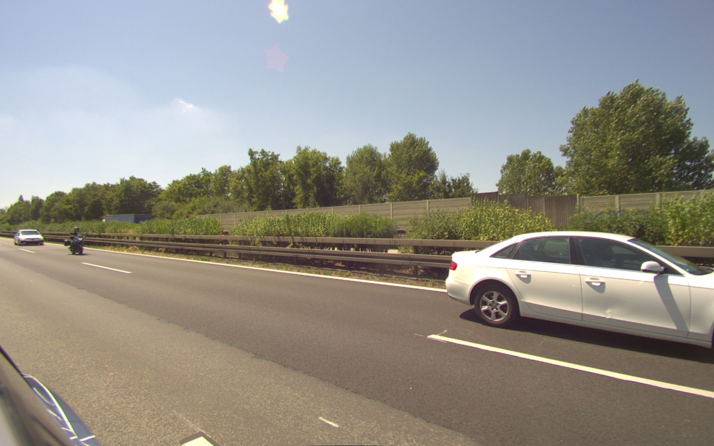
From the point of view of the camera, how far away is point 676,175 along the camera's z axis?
27.4 meters

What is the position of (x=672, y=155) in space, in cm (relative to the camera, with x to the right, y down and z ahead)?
(2364, -475, 2729)

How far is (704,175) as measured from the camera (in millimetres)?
30388

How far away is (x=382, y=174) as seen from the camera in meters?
50.4

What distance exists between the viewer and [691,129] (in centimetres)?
2841

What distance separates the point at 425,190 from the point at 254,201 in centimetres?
3000

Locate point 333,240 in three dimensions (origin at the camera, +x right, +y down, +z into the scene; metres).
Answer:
(-0.61, 0.63, 12.69)

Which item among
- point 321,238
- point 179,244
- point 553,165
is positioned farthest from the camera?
point 553,165

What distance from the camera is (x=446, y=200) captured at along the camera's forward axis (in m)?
32.1

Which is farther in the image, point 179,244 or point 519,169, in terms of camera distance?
point 519,169

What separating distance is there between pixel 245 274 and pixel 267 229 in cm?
339

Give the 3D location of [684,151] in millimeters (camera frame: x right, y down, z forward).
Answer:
(26805, -5505, 29823)

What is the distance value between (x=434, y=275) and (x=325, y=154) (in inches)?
1698

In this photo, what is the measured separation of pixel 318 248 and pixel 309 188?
121ft

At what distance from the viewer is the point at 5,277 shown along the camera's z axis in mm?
11936

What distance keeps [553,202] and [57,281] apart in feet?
89.6

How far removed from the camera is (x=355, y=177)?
167ft

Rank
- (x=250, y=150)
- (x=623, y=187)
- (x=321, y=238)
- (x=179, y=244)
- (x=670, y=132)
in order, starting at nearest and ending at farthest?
1. (x=321, y=238)
2. (x=179, y=244)
3. (x=670, y=132)
4. (x=623, y=187)
5. (x=250, y=150)

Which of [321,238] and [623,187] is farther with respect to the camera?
[623,187]

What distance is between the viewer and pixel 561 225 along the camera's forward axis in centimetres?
911

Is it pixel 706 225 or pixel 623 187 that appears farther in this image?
pixel 623 187

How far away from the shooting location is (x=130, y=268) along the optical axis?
14.9 m

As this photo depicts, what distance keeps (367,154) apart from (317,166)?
770 cm
